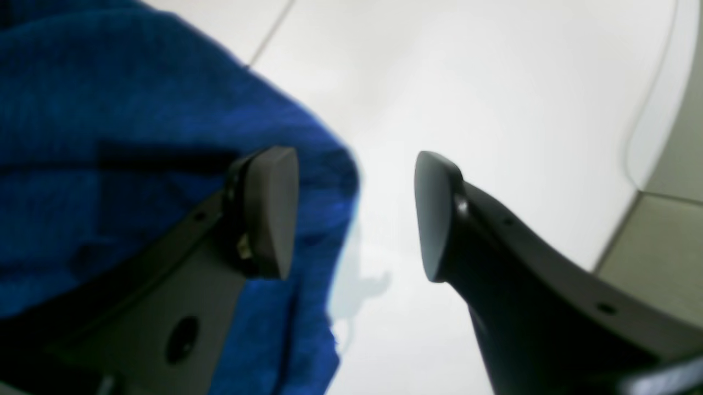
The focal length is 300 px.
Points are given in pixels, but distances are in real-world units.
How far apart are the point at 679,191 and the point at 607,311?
1.078ft

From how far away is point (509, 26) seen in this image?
0.606ft

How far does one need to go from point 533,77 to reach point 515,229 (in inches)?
7.01

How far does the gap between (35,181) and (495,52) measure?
0.751ft

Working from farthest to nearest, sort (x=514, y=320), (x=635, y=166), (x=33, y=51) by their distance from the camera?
(x=635, y=166) → (x=33, y=51) → (x=514, y=320)

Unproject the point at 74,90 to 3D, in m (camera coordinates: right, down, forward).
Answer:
(-0.092, -0.036, 0.098)

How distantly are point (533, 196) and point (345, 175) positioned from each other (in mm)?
156

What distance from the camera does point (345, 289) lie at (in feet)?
0.568

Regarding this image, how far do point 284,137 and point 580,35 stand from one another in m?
0.228

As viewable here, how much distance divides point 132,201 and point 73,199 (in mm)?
18

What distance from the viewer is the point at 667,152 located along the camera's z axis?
28.6cm

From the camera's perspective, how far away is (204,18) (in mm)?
119

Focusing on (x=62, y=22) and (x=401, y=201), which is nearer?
(x=62, y=22)

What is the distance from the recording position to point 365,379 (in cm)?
19.3

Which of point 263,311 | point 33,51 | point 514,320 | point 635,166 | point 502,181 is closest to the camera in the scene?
point 514,320

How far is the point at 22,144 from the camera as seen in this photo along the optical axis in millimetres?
97

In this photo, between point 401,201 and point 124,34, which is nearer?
point 124,34

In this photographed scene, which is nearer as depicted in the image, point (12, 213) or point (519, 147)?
point (12, 213)

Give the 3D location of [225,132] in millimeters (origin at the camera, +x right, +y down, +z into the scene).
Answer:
(-50, -26, 119)

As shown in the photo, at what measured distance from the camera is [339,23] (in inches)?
5.58

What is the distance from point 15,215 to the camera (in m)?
0.105

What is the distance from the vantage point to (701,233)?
0.788 feet

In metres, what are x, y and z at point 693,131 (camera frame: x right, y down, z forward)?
(0.319, -0.062, 0.275)
